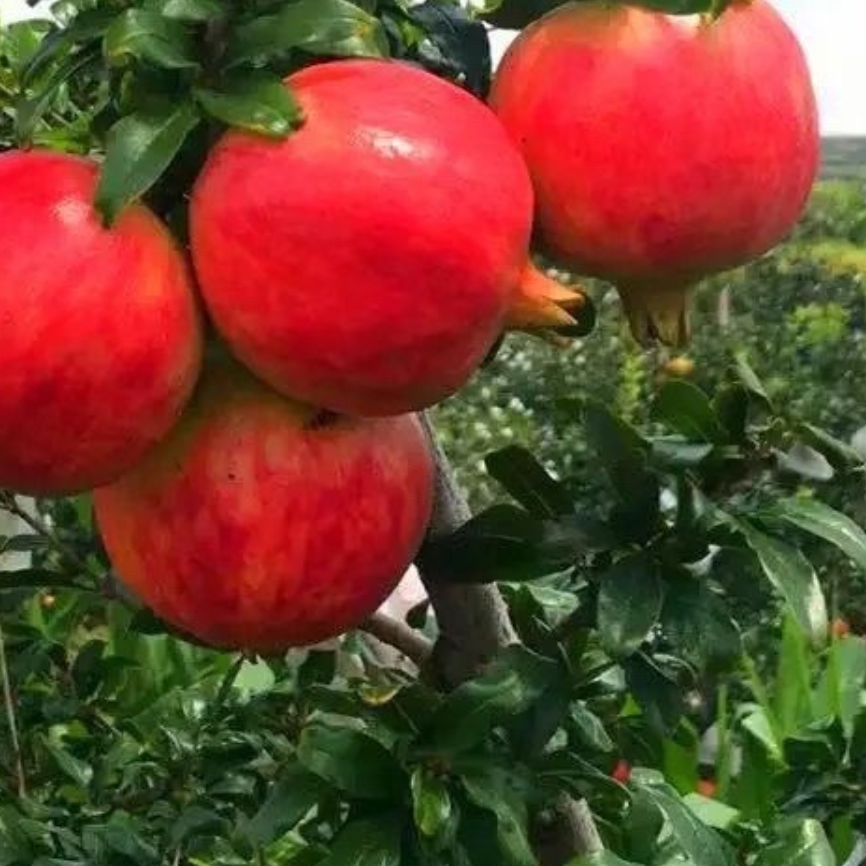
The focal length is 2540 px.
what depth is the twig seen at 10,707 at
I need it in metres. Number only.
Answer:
1.052
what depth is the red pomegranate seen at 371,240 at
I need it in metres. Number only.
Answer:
0.618
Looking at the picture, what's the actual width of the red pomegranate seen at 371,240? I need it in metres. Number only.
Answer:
0.086
